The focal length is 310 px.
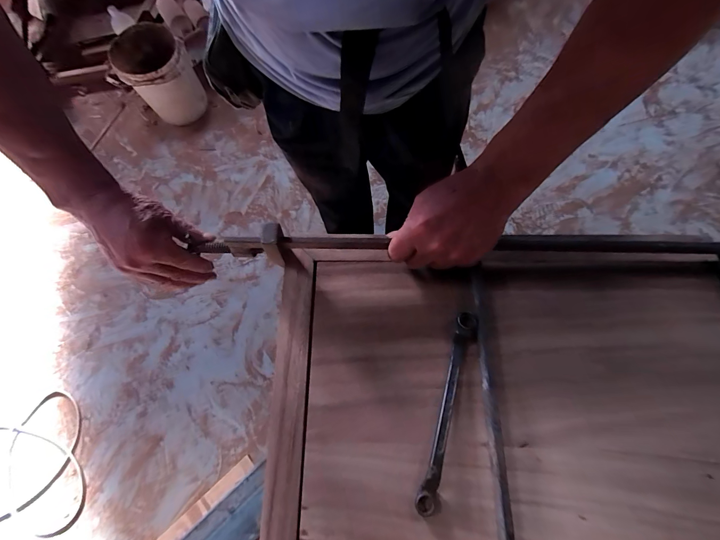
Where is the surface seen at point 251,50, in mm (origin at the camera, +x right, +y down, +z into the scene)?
(-143, -287, 412)

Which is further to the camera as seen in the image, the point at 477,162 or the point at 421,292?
the point at 421,292

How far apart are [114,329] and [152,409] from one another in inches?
12.13

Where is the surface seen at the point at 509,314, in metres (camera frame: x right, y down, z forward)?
(0.171, 0.051, 0.359)

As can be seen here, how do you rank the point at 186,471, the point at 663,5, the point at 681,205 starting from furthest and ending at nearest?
the point at 681,205 > the point at 186,471 > the point at 663,5

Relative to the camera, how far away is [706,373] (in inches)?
12.71

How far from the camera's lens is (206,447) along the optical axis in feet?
3.205

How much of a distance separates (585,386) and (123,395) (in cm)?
124.5

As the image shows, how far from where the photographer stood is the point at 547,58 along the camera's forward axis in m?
1.347

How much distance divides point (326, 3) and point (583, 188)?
1315 millimetres

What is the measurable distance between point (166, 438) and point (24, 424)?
1.470 feet

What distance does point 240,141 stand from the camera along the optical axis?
1283 mm

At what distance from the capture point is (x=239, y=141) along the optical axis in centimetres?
128.3

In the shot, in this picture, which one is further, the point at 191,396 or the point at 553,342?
the point at 191,396

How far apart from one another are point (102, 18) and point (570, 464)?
2083 mm

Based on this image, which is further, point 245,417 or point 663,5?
point 245,417

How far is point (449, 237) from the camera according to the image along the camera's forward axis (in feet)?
0.965

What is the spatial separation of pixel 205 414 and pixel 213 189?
817mm

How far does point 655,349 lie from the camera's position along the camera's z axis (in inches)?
13.30

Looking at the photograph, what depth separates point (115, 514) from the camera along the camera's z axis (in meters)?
0.920

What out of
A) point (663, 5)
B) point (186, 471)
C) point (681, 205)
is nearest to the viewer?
point (663, 5)

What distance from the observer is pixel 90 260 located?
3.805 feet

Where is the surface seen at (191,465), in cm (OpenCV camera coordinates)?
(-51.6, 59.9, 96.3)
